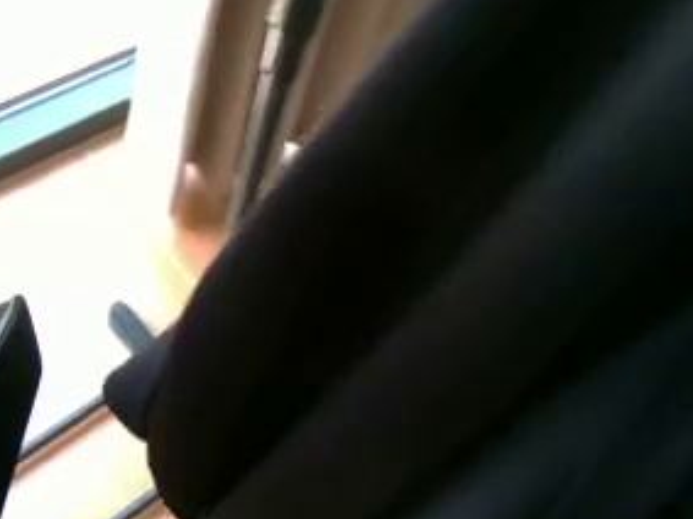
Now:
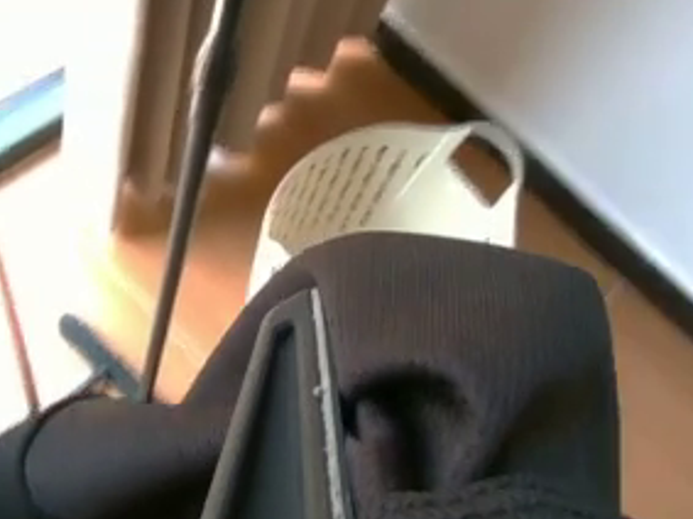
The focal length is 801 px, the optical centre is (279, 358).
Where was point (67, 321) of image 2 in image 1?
[117, 309]
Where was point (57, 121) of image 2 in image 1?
[124, 104]
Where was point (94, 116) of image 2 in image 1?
[161, 90]
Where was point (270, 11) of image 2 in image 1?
out of view
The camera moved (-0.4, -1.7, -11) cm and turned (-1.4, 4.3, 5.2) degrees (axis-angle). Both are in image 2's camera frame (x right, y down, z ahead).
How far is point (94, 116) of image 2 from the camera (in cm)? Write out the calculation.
Same point in image 1: (161, 90)
Lens distortion: small
Without the rotation = (161, 90) rotated by (1.4, -4.3, -5.2) degrees = (72, 79)
Parallax in y = 79 - 116 = -37 px
Pixels from centre = 79 - 358 = -279 px
Depth = (focal length × move down - pixels from centre × move ahead) / parallax = (801 × (-1.7) - (-279) × (-11)) / (-37) = (-1361.7 - 3069) / (-37) = -4430.7 / (-37) = 119.7 cm
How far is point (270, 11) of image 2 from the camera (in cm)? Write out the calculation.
Same point in image 1: out of view, so can't triangulate
Depth ≈ 125.9 cm
